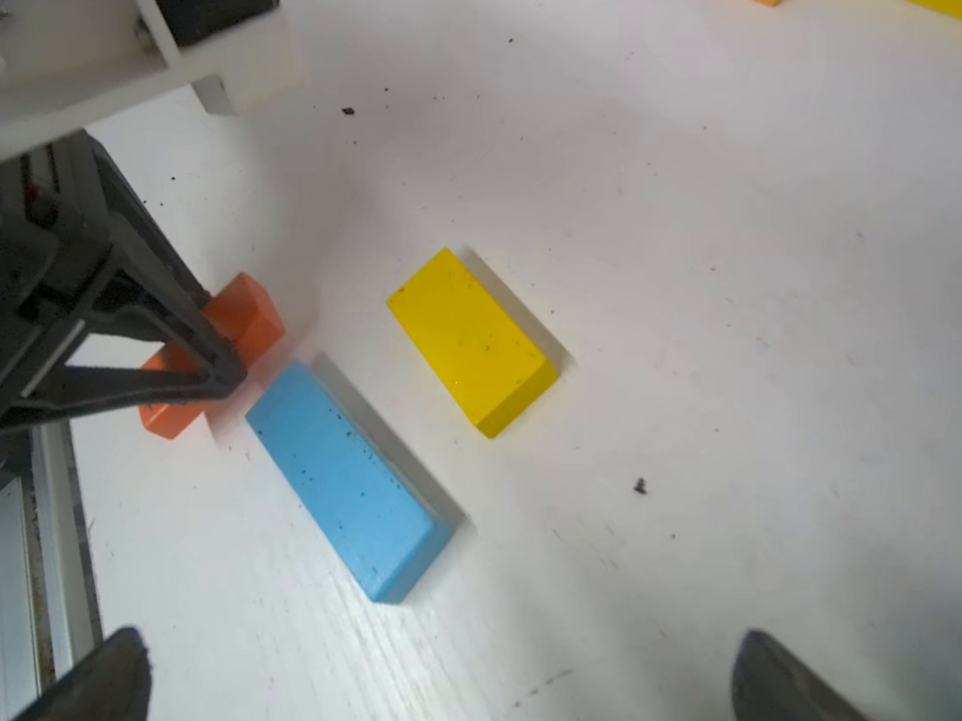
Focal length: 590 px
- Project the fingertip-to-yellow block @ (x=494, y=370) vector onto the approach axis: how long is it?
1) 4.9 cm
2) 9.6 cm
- 2
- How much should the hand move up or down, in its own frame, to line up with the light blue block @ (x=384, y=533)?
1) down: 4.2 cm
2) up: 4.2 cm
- 1
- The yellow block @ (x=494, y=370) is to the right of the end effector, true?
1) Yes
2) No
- 1
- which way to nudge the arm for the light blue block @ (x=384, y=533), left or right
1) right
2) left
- 2
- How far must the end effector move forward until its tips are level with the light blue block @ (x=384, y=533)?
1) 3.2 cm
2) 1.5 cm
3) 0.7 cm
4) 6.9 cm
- 4
